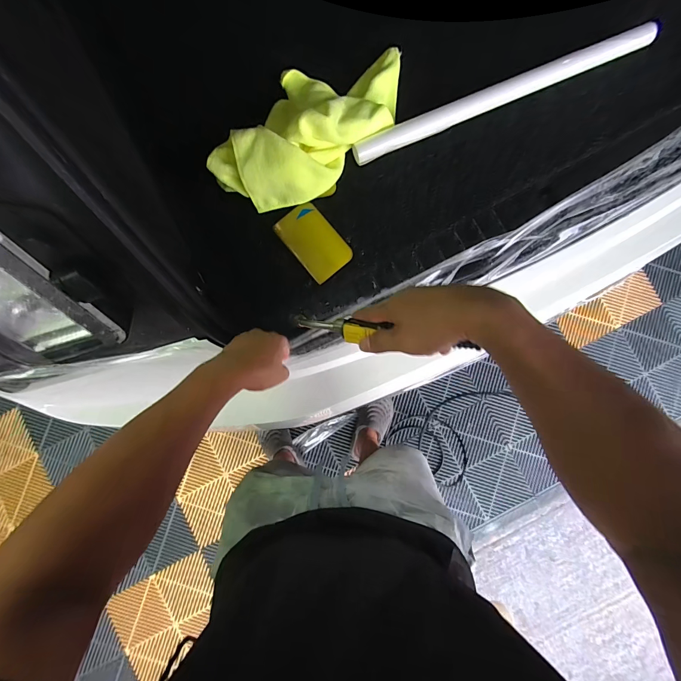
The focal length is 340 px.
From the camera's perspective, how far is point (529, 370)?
0.860 feet

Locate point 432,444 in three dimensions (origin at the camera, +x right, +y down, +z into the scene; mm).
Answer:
(337, 380, 1223)

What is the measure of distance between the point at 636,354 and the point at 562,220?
1.077 metres

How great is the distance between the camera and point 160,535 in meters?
1.198

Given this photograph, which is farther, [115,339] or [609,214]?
[609,214]

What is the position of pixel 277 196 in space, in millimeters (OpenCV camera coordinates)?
(-96, -218, 510)

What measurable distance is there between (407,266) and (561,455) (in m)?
0.349

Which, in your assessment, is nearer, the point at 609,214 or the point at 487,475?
the point at 609,214

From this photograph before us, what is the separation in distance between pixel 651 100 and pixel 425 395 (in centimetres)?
92.9

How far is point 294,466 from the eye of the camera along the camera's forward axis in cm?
74.0

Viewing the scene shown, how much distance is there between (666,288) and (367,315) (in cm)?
155.8

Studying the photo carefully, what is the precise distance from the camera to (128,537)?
0.856ft

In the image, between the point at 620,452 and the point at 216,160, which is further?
the point at 216,160

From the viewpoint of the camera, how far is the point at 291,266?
20.75 inches

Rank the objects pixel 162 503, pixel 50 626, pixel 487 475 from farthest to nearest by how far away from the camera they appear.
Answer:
pixel 487 475 → pixel 162 503 → pixel 50 626

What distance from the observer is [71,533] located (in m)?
0.238

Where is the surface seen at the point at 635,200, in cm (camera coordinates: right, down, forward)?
(47.5, -22.6, 54.0)

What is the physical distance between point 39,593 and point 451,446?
1.189 m

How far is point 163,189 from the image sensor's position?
50.9cm

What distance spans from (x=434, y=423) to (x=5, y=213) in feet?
3.956

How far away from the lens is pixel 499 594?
121.8cm

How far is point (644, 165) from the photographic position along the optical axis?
527 mm

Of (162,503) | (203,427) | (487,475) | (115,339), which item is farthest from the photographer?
(487,475)
